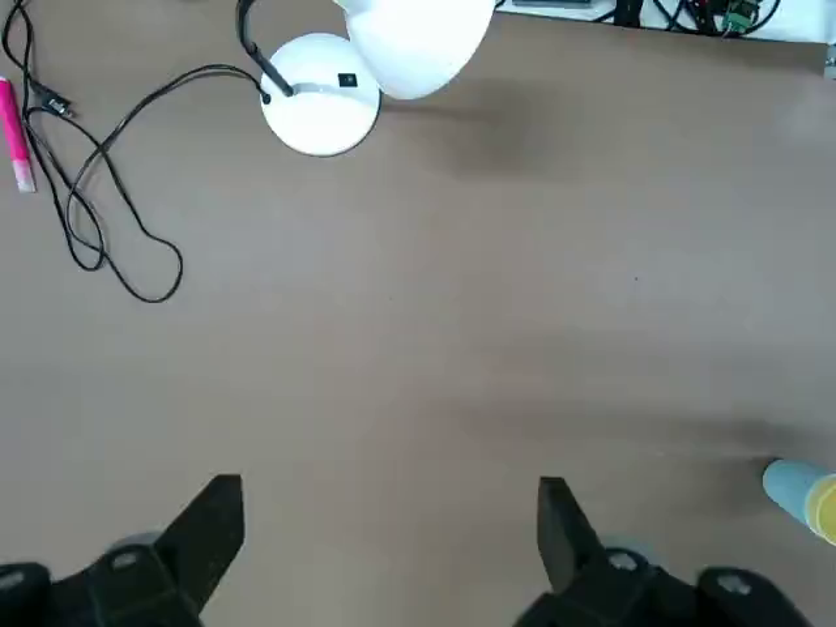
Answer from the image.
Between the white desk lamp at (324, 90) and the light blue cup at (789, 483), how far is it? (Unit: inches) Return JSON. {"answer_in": 27.8}
